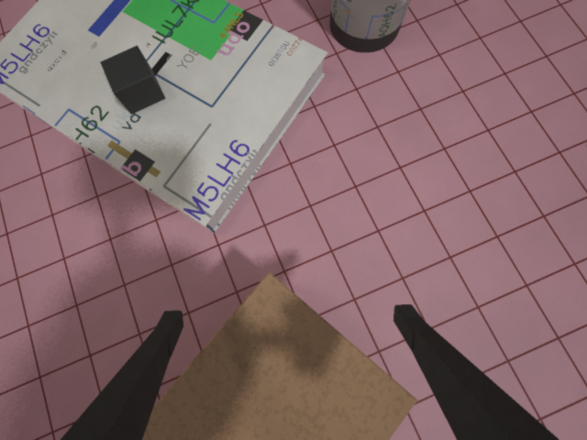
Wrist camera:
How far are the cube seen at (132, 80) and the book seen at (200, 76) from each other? 0.049 m
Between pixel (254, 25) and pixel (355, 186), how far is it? 0.140 m
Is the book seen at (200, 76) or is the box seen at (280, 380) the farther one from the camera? the book
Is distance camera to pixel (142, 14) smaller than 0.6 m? yes
